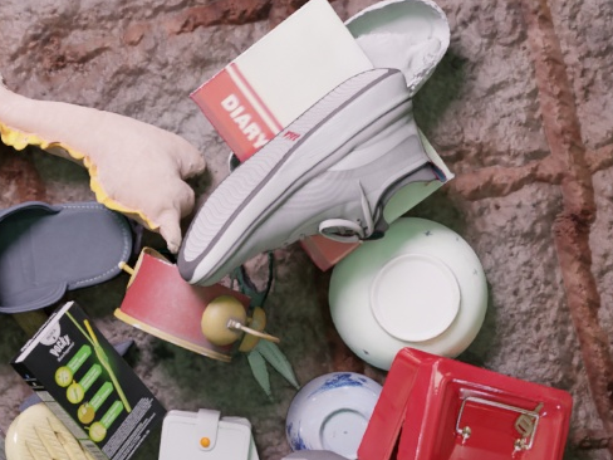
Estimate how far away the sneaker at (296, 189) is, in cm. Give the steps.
Edges: (185, 281), (411, 98)
True size parallel to the image plane ≈ 25.7 cm
Size in pixels = sqrt((411 - 185)^2 + (281 - 98)^2) = 291 px
Focal length ≈ 1150 px
Distance = focal length * true size / size in pixels = 1150 * 25.7 / 291 = 101.6 cm
